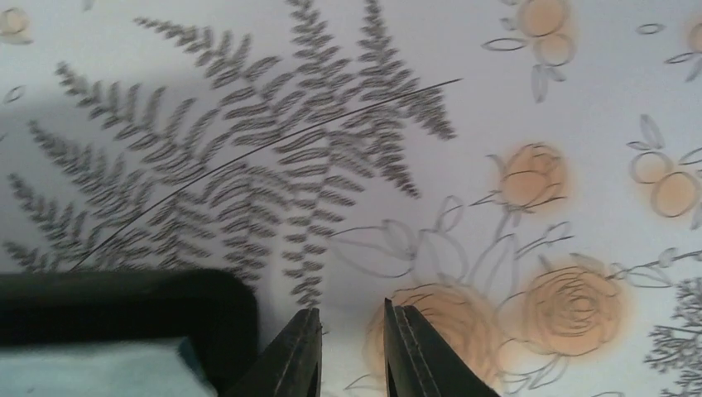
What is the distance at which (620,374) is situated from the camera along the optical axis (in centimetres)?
10.1

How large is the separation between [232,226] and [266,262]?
1.5cm

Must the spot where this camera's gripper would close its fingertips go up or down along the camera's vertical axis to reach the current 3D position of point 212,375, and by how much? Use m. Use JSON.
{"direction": "down", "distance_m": 0.018}

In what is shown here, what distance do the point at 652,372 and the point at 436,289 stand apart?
2.59 inches

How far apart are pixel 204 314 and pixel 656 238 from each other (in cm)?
13.2

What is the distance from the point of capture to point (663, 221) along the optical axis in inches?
3.87

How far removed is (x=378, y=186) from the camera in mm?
103

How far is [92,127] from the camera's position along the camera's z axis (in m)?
0.107

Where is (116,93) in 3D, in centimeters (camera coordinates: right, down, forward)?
(-7.1, -3.3, 10.6)

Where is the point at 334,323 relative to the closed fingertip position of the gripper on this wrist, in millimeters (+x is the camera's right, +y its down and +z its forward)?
(-7, 3, 11)

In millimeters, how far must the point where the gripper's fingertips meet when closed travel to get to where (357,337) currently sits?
12

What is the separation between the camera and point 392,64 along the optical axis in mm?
101

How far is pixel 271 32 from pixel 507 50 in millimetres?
67

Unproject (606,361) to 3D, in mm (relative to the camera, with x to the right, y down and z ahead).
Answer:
(73, 46, 101)

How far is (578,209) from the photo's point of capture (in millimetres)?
100

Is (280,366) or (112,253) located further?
(112,253)

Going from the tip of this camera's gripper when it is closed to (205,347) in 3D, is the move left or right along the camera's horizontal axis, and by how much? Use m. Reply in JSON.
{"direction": "left", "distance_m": 0.046}

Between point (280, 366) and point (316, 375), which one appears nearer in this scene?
point (280, 366)

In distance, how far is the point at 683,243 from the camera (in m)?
0.098

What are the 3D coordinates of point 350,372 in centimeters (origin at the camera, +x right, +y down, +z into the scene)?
(-0.1, 5.1, 10.7)

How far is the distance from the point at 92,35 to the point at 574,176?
147mm

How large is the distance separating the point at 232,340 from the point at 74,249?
5.8cm

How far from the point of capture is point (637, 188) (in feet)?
0.322

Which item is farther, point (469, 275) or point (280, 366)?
point (469, 275)

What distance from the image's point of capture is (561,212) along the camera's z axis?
0.328 feet
